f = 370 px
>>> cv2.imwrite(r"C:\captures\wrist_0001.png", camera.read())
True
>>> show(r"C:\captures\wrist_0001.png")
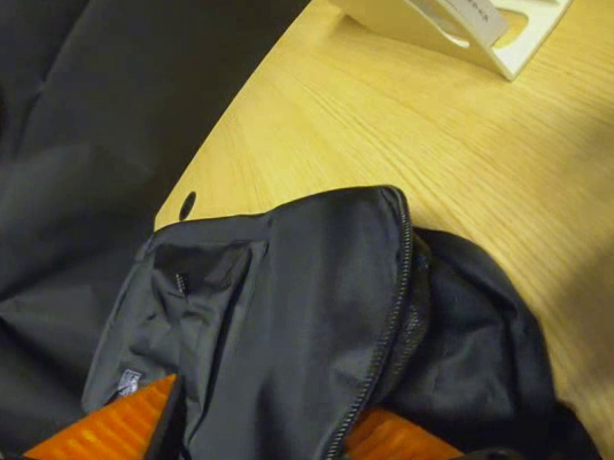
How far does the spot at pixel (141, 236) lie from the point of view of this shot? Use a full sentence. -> The range from the camera to the spot at pixel (141, 236) is 782 mm.
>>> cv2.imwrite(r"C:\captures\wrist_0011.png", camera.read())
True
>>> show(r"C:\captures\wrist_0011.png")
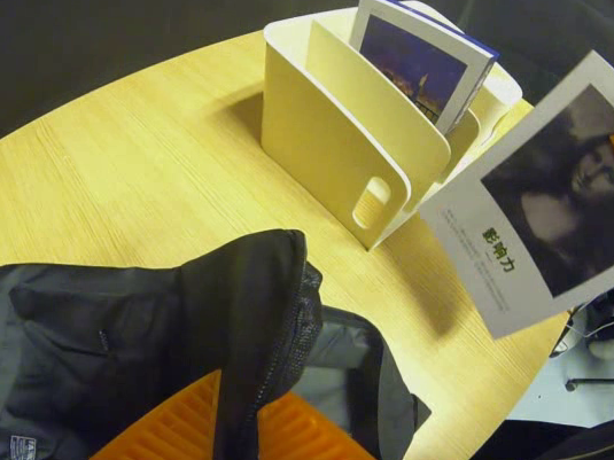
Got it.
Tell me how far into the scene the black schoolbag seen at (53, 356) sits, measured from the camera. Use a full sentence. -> The black schoolbag seen at (53, 356) lies at roughly 247 mm from the camera.
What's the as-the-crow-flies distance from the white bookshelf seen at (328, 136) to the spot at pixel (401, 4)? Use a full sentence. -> The spot at pixel (401, 4) lies at a distance from the white bookshelf seen at (328, 136) of about 202 mm.
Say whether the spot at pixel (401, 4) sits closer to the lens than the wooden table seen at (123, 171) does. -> yes
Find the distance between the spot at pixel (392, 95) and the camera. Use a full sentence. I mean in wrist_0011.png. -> From the lens, the spot at pixel (392, 95) is about 369 mm away.
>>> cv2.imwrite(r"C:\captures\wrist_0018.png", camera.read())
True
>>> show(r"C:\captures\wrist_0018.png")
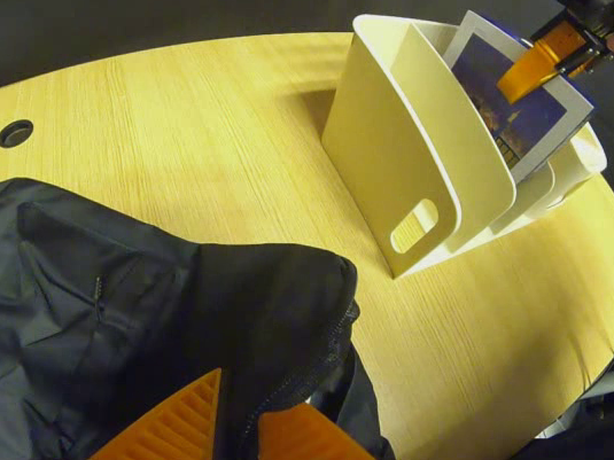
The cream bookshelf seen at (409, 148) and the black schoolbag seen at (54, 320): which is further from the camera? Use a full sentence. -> Between the cream bookshelf seen at (409, 148) and the black schoolbag seen at (54, 320), the more distant from the lens is the cream bookshelf.
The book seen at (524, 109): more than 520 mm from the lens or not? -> no
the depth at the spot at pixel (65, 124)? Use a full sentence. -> Looking through the camera, the spot at pixel (65, 124) is about 396 mm away.
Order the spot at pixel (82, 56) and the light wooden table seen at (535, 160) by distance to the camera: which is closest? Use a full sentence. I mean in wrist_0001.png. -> The nearer to the camera, of the spot at pixel (82, 56) and the light wooden table seen at (535, 160), is the light wooden table seen at (535, 160).
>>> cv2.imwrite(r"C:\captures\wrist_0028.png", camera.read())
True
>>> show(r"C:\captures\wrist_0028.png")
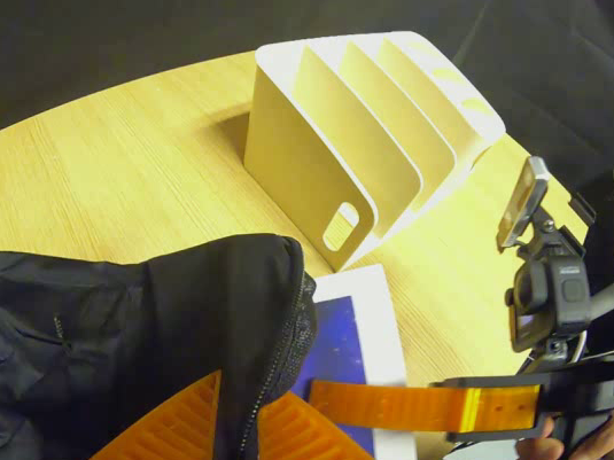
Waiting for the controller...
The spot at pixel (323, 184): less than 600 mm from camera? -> yes
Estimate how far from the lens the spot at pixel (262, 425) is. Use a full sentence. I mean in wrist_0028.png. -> The spot at pixel (262, 425) appears at a camera distance of 99 mm.
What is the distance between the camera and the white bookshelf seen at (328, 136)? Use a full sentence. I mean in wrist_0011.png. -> Relative to the camera, the white bookshelf seen at (328, 136) sits at a depth of 367 mm.
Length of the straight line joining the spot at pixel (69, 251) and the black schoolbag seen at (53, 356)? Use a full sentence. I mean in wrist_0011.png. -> From the spot at pixel (69, 251) to the black schoolbag seen at (53, 356) it is 156 mm.
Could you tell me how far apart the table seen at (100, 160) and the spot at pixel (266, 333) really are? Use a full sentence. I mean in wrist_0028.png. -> The estimated distance from the spot at pixel (266, 333) to the table seen at (100, 160) is 436 mm.
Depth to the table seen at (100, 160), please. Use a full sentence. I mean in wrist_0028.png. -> From the lens, the table seen at (100, 160) is about 445 mm away.
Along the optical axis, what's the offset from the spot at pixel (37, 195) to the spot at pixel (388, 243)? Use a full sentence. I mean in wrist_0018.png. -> Relative to the spot at pixel (37, 195), the spot at pixel (388, 243) is further back by 124 mm.
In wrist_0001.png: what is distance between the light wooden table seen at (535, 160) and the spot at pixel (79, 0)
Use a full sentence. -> Between the light wooden table seen at (535, 160) and the spot at pixel (79, 0), the distance is 621 mm.
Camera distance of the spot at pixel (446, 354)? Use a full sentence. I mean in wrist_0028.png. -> From the lens, the spot at pixel (446, 354) is about 429 mm away.
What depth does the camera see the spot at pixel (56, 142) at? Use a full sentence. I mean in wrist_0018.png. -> The distance from the camera to the spot at pixel (56, 142) is 379 mm.
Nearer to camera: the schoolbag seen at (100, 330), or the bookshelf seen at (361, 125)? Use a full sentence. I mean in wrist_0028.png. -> Between the schoolbag seen at (100, 330) and the bookshelf seen at (361, 125), the one closer to the camera is the schoolbag.
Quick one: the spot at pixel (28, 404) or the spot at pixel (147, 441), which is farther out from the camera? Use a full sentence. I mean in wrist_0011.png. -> Between the spot at pixel (147, 441) and the spot at pixel (28, 404), the more distant from the lens is the spot at pixel (28, 404).
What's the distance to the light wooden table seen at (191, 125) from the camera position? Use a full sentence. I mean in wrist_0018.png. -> The camera sees the light wooden table seen at (191, 125) at a depth of 435 mm.
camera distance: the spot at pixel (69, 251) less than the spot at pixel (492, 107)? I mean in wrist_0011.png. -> yes
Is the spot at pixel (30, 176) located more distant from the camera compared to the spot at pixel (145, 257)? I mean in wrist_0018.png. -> yes
